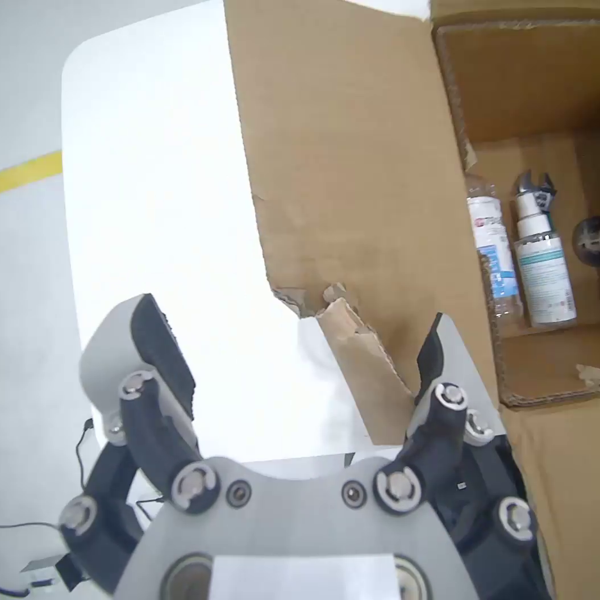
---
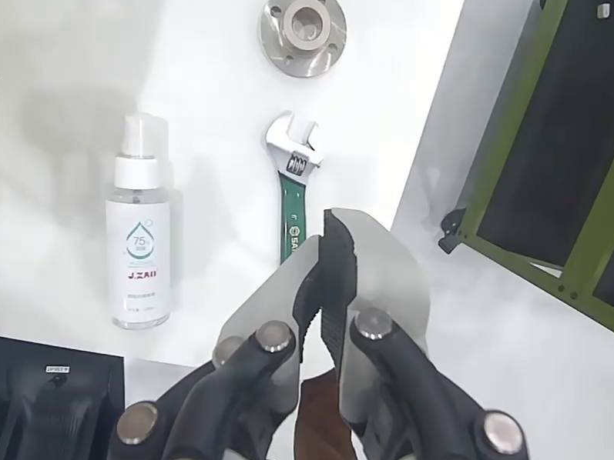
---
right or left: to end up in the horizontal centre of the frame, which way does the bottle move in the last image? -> Right.
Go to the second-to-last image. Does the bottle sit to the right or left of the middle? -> Right.
